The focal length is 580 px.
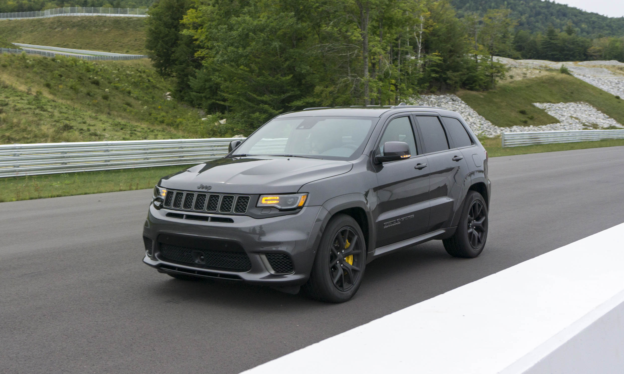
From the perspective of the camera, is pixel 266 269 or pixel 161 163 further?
pixel 161 163

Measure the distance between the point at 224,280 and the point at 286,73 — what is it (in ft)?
131

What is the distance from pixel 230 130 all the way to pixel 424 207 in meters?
36.5

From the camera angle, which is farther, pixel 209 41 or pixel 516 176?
pixel 209 41

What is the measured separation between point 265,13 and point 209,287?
138 ft

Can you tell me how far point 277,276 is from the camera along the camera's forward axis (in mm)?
4914

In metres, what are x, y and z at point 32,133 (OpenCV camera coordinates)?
(-13.32, -2.55, 27.81)

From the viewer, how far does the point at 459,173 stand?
7.06m

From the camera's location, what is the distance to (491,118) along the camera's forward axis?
79.7 m

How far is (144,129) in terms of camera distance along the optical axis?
3594 centimetres

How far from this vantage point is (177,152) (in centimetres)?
1988

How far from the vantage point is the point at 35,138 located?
89.8 feet

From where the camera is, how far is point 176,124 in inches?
1907

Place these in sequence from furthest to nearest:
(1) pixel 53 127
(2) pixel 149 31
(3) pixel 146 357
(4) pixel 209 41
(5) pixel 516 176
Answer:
1. (2) pixel 149 31
2. (4) pixel 209 41
3. (1) pixel 53 127
4. (5) pixel 516 176
5. (3) pixel 146 357

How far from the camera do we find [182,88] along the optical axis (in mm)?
61094

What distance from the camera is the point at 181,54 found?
62.1 m

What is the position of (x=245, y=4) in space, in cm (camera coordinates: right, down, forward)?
(-565, -1566, 4988)

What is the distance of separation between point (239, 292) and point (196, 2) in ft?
193

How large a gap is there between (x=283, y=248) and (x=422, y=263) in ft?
9.31

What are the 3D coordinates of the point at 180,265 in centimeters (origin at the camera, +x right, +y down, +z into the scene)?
(-118, 70, 522)

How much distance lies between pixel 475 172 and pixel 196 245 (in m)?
3.98

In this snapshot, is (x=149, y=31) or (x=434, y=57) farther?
(x=149, y=31)

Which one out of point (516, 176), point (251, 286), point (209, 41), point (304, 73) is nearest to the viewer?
point (251, 286)
